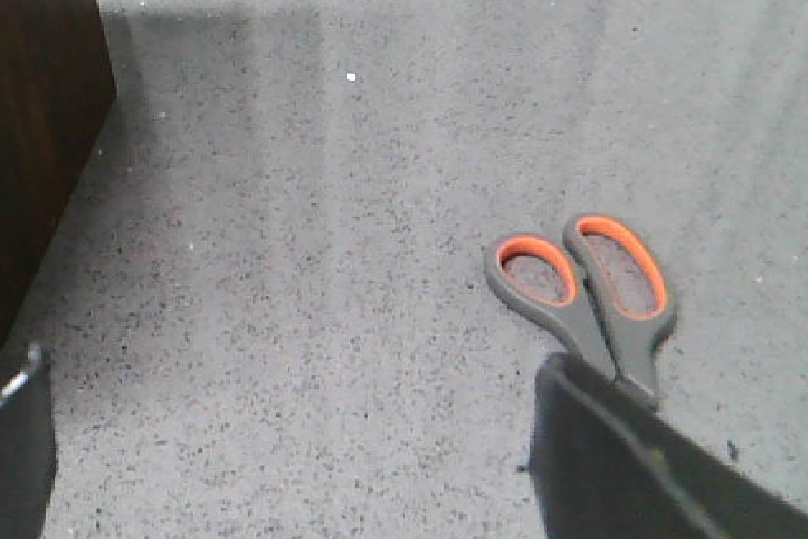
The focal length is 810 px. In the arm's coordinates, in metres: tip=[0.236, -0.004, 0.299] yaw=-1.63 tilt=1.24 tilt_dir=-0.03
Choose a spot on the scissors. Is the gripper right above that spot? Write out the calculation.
Scissors: pixel (615, 339)
Spot straight below the gripper: below the image
Error right in the image ~ 0.113 m
Error up in the image ~ 0.146 m
Image right, in the arm's axes = (cos(yaw), sin(yaw)) = (cos(-1.63), sin(-1.63)) = (-0.059, -0.998)
Image up, in the arm's axes = (-sin(yaw), cos(yaw)) = (0.998, -0.059)
Move = error right * image right + error up * image up = 0.113 * (-0.059, -0.998) + 0.146 * (0.998, -0.059) = (0.139, -0.121) m
Goal = tip + move = (0.236, -0.004) + (0.139, -0.121) = (0.375, -0.125) m
Length of the move = sqrt(0.139**2 + (-0.121)**2) = 0.184 m
Lined up (within 0.02 m)? 0.184 >= 0.02, so no
